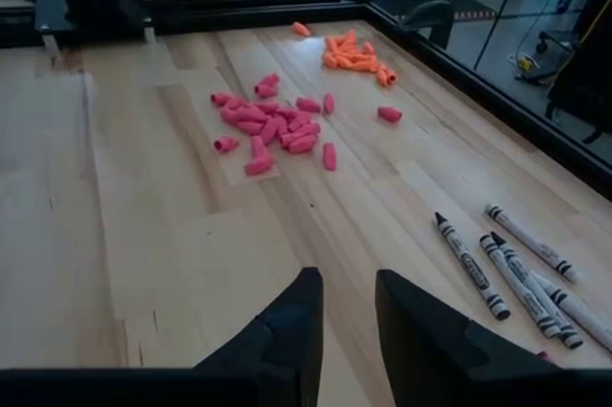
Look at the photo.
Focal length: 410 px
Were the grey crayon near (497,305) moved across to the gripper's other side, would it appear left of the gripper in the image?
=> yes
To shove the grey crayon toward the middle of the image, which side of it do you press on, right or left?
=> right
